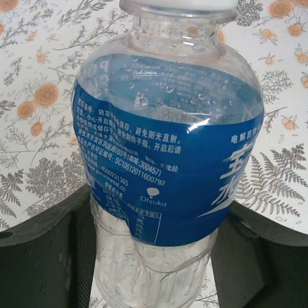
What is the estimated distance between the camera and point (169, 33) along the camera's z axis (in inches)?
3.37

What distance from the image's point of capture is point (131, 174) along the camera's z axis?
0.268ft

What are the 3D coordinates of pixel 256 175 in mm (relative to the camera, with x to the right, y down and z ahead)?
(131, 28, 338)

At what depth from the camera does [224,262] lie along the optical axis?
0.100 m

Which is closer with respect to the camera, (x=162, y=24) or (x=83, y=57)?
(x=162, y=24)

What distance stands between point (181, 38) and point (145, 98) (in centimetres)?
2.7

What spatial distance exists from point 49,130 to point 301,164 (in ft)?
1.163

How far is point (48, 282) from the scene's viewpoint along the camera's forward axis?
75 millimetres

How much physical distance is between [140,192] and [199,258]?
1.93 inches

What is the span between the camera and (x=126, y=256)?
0.116 meters

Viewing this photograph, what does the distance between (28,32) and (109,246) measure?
0.447 metres

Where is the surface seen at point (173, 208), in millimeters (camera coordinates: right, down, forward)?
(6, 18, 85)

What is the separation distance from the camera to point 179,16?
0.269 ft

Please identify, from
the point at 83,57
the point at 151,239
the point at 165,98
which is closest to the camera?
the point at 165,98

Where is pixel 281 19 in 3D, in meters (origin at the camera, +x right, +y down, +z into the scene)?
(0.180, -0.190, 0.370)

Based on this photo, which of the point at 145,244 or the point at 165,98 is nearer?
the point at 165,98

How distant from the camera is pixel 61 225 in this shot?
0.284 ft

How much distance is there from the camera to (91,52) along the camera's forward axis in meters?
0.411

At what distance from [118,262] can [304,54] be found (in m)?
0.371

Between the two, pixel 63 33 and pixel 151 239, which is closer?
pixel 151 239

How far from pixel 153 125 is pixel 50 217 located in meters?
0.052

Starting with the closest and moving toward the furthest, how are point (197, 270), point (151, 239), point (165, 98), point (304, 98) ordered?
point (165, 98)
point (151, 239)
point (197, 270)
point (304, 98)

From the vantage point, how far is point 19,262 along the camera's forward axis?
6.0 centimetres
